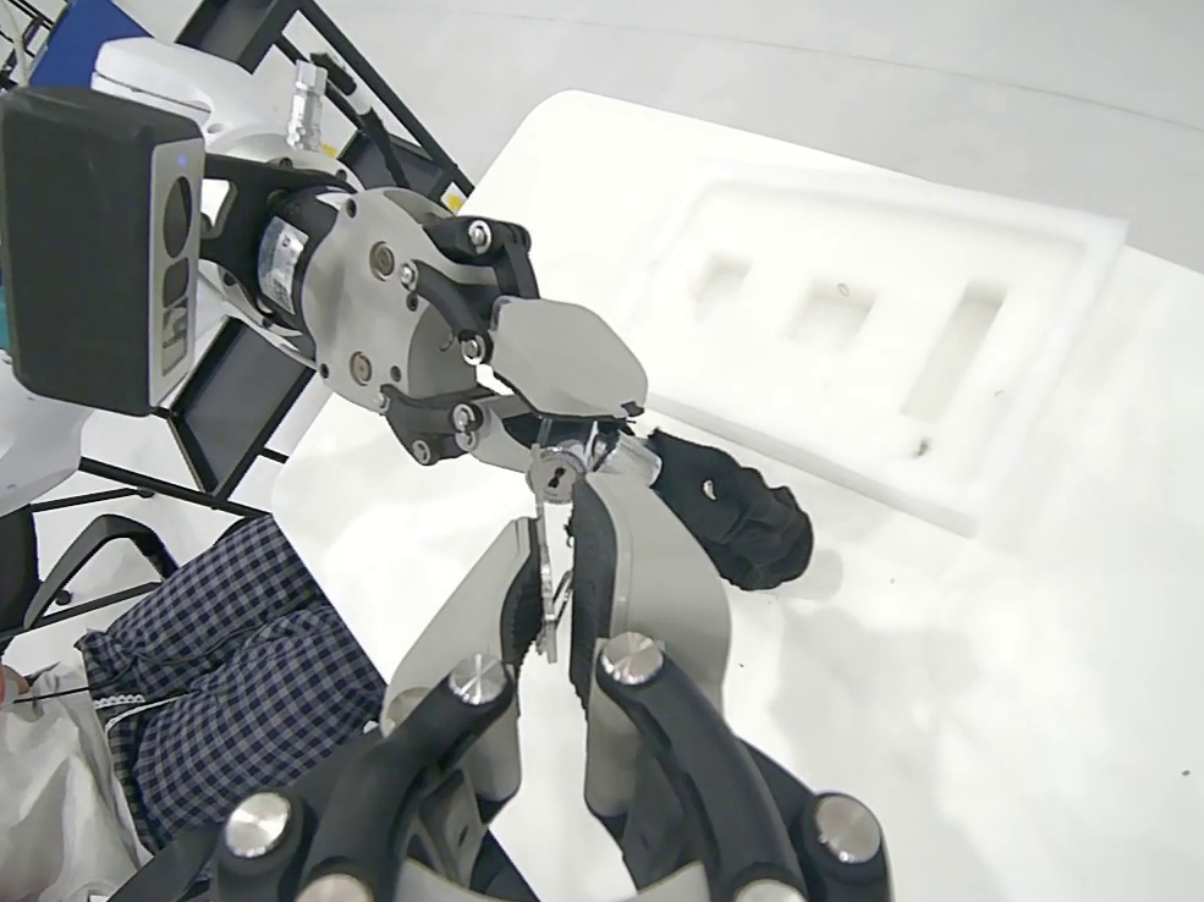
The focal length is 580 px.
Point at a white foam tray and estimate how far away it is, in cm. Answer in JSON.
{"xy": [881, 334], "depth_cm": 38.3}
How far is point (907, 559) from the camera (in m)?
0.37
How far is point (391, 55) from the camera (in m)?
2.04
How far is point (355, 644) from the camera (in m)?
0.69
